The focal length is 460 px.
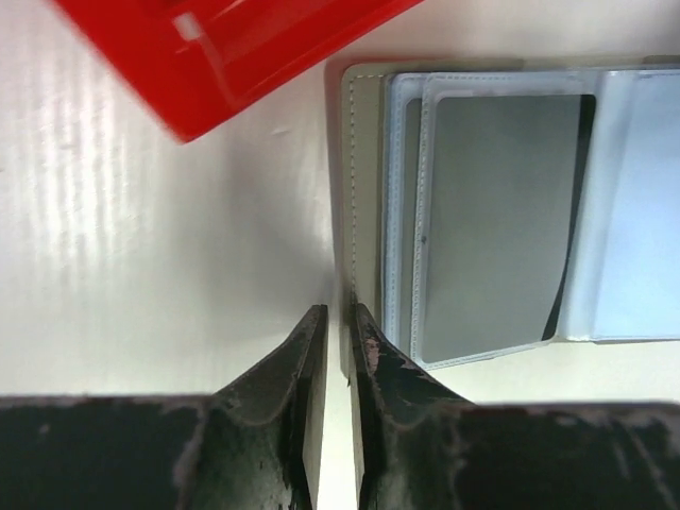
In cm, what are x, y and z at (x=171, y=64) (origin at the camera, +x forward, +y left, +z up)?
(7.6, 2.8, 3.2)

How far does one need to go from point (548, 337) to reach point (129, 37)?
17.0 cm

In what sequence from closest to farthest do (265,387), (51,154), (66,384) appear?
(265,387)
(51,154)
(66,384)

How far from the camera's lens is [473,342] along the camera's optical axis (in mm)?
168

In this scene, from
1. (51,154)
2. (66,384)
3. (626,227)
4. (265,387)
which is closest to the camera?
(265,387)

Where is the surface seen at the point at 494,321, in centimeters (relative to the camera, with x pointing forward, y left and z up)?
(16.7, -5.6, -2.4)

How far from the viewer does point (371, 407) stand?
75 millimetres

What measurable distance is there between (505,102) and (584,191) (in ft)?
0.15

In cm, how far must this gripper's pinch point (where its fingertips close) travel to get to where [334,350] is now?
1.5

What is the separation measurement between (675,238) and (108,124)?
0.625 feet

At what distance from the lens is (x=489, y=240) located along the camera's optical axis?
154 millimetres

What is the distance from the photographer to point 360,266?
147 millimetres

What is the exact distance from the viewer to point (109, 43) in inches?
2.64

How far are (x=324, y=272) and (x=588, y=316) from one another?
0.11m

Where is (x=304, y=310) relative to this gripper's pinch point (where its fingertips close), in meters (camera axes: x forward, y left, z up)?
(0.000, 0.010, 0.001)

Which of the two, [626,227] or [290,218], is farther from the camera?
[626,227]

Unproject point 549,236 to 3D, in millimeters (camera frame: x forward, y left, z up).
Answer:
(160, -73, 6)

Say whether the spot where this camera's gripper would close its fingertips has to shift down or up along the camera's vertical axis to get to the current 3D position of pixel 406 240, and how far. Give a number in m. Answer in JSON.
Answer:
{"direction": "up", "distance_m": 0.024}

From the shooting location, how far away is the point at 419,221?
0.478 ft

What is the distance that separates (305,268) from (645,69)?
0.426 feet

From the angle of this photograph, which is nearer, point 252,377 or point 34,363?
point 252,377

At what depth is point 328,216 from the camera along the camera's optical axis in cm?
14.0

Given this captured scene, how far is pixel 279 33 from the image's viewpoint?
0.09 m

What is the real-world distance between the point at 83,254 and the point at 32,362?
0.121 ft

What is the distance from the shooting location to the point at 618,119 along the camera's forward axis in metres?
0.15

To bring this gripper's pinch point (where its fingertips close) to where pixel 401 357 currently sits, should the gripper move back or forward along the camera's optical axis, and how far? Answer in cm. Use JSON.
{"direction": "back", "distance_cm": 5.2}

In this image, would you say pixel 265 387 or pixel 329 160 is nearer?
pixel 265 387
